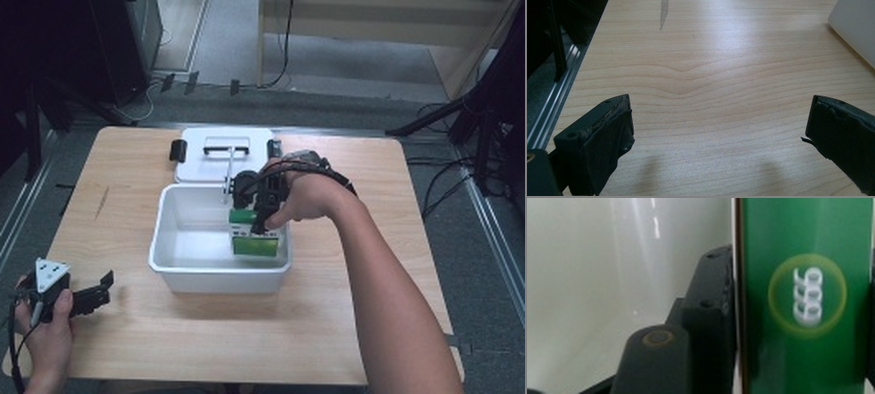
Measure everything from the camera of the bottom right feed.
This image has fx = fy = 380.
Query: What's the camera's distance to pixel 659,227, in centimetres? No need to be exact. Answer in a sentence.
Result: Pixel 659,227 sits 22 centimetres from the camera.
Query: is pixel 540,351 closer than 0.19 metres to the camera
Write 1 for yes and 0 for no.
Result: 0
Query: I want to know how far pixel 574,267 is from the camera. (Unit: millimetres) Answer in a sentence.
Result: In this image, the depth of pixel 574,267 is roughly 231 millimetres.
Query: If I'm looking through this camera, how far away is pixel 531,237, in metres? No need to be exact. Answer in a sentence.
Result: The camera sees pixel 531,237 at a depth of 0.23 metres.
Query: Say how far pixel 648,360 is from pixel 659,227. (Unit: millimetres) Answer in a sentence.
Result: Pixel 648,360 and pixel 659,227 sit about 161 millimetres from each other.
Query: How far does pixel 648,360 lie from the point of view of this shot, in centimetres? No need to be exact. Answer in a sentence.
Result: The range from the camera to pixel 648,360 is 7 centimetres.
